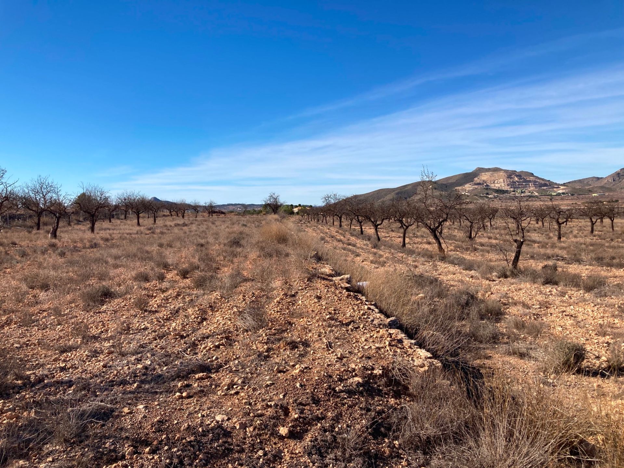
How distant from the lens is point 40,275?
9.52 m

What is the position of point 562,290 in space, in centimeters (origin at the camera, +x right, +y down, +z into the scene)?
(801, 179, 1024)

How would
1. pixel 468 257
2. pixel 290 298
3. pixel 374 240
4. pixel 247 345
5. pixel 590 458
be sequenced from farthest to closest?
1. pixel 374 240
2. pixel 468 257
3. pixel 290 298
4. pixel 247 345
5. pixel 590 458

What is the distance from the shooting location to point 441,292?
920 centimetres

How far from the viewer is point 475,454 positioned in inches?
106

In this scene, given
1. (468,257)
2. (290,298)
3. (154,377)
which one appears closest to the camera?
(154,377)

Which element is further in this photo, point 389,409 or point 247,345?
point 247,345

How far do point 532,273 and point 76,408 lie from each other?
13858 mm

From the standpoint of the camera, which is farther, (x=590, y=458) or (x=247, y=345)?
(x=247, y=345)

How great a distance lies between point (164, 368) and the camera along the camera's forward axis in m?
4.31

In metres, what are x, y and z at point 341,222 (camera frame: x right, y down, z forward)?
(3.97, -1.60, 43.22)

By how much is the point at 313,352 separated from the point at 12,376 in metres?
3.78

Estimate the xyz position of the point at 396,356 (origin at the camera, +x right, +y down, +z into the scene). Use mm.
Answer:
(1182, 1698, 4453)

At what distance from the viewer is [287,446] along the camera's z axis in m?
2.91

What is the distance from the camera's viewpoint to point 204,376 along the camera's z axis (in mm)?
4117

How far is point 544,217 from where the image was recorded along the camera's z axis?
3098cm

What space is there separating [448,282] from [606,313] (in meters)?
4.27

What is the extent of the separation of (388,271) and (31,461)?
901 cm

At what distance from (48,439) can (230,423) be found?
1545mm

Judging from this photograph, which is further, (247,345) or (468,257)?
(468,257)

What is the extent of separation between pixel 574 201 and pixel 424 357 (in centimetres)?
8486

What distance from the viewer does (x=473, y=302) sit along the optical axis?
889 centimetres

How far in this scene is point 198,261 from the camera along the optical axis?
36.8 ft
